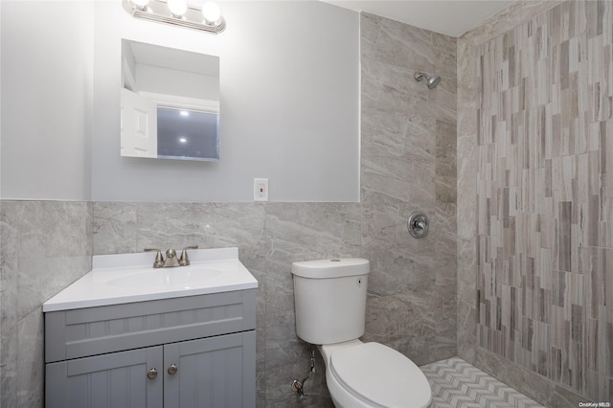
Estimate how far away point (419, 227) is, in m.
1.976
